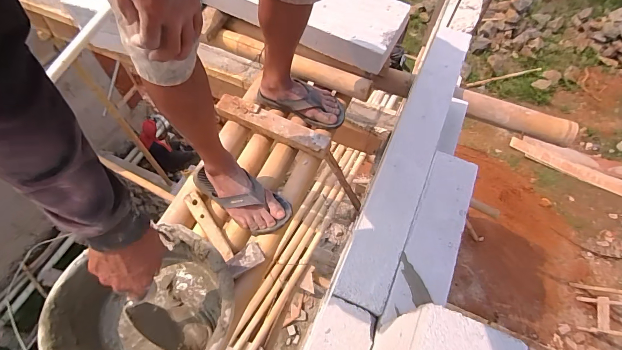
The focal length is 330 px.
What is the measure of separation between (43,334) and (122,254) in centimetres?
22.6

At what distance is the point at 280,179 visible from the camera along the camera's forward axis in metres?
0.84

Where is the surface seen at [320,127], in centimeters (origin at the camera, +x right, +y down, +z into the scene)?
(2.7, -12.7, 89.1)

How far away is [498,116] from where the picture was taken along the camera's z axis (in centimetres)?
100.3

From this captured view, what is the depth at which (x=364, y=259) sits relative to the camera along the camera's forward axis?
0.47 metres

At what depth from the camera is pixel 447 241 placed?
482mm

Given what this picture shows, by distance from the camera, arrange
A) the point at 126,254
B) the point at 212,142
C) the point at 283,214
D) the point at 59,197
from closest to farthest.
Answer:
the point at 59,197 → the point at 126,254 → the point at 212,142 → the point at 283,214

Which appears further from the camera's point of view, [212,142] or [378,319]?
[212,142]

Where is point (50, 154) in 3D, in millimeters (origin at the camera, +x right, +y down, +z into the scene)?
(-243, -19, 310)

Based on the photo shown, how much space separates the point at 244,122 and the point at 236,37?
0.26 meters

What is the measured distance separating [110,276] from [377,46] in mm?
721

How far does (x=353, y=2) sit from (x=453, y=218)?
63.7 cm

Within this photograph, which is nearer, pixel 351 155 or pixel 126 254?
pixel 126 254

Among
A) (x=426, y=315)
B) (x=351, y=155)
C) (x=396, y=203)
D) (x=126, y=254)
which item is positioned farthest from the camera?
(x=351, y=155)

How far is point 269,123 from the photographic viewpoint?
853 millimetres

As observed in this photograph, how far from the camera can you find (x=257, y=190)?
0.76 m

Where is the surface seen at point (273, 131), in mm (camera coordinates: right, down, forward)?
(-95, -110, 844)

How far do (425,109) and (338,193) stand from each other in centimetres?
189.9

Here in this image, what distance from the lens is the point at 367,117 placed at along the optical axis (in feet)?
5.67

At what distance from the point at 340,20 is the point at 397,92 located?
344 mm

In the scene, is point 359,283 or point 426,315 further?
point 359,283

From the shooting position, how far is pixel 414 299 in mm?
446

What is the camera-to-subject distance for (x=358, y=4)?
2.830 feet
